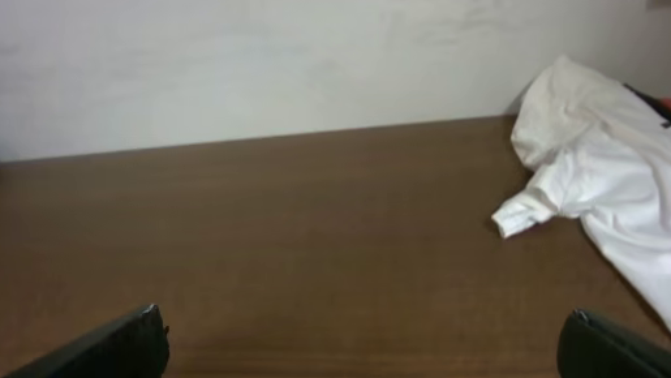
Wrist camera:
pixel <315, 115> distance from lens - 631mm
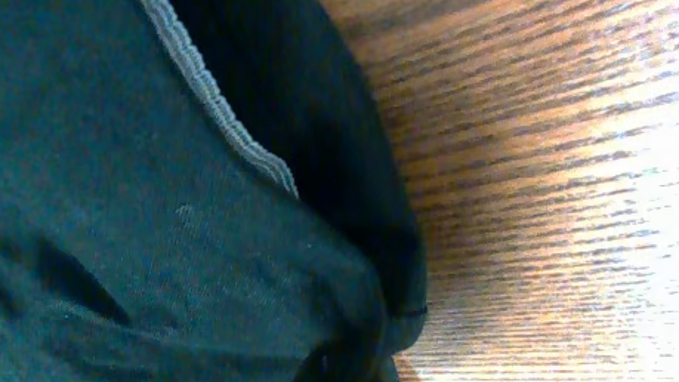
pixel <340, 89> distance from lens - 76mm
